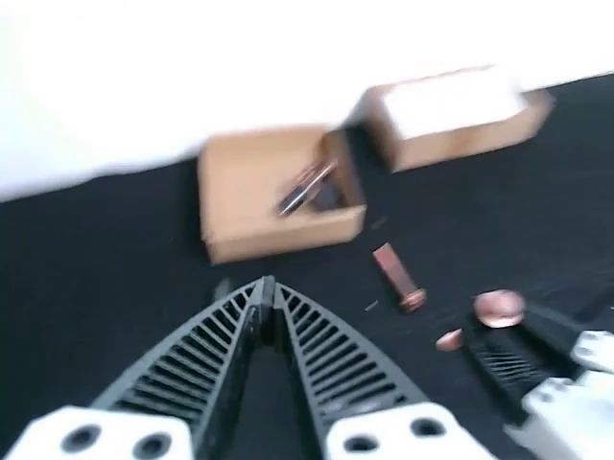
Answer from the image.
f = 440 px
- Compute the depth of the box seen at (241, 201) in camera coordinates. Roughly is fine.
- about 20 inches
- Along the viewing direction, how far away is the spot at pixel (519, 103)? Roughly is fine.
- about 22 inches
- Between the spot at pixel (152, 385) and the spot at pixel (551, 106), which is nearer the lens?
- the spot at pixel (152, 385)
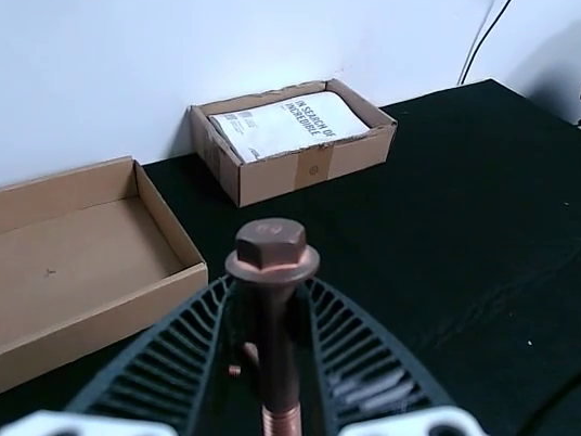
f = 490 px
- Compute the depth of the copper bolt seen at (274, 357) in camera coordinates. Roughly is fine.
- about 5 inches
- Along the viewing direction, how far away is the spot at pixel (103, 170)? Roughly is fine.
- about 18 inches
- Between the spot at pixel (169, 169) and the spot at pixel (334, 363), which is nearer the lens?
- the spot at pixel (334, 363)
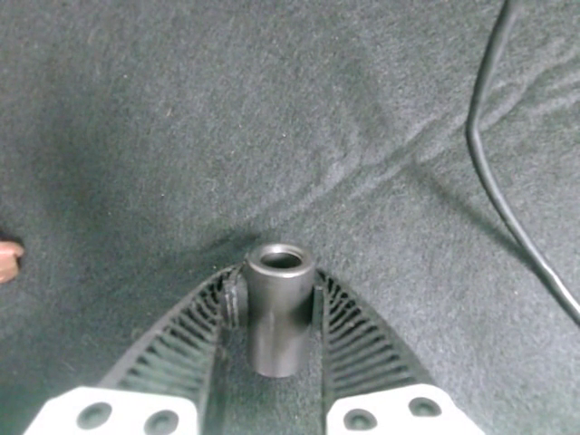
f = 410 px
- Compute the depth of the dark sleeve seen at (279, 304) in camera coordinates. Roughly is fine.
- about 4 inches
- Along the viewing direction, how far away is the spot at pixel (319, 302)? Roughly is fine.
- about 5 inches
- Between the spot at pixel (562, 246) and the spot at pixel (125, 163), which is nearer the lens?
- the spot at pixel (562, 246)
